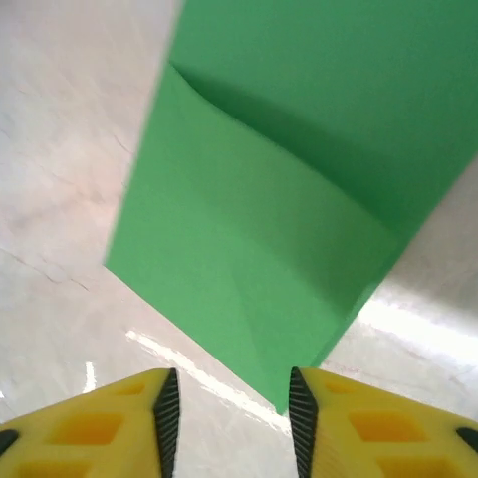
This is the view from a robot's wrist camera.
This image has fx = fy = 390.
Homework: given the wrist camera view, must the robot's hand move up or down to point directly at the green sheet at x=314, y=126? Up.
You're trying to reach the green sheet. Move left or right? Right.
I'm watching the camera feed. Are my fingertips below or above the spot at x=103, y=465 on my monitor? Above.
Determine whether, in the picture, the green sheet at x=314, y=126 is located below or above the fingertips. Above.
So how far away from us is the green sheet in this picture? 11.5 cm.
